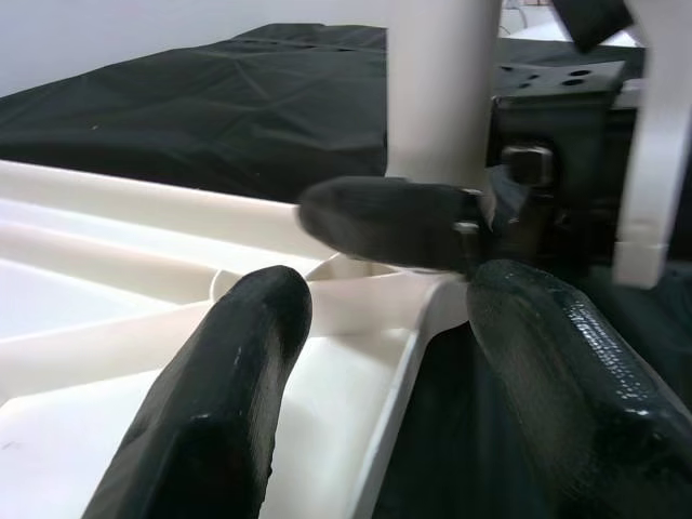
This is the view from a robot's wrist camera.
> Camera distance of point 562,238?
12.6 cm
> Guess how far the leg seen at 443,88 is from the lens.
12.7 cm
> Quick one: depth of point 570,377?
6.2 cm
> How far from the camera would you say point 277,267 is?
9.8 cm
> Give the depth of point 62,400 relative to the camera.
16.4 cm
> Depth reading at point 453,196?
11.2 cm
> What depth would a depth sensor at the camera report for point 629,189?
10.5 cm
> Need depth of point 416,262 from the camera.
12.4 cm
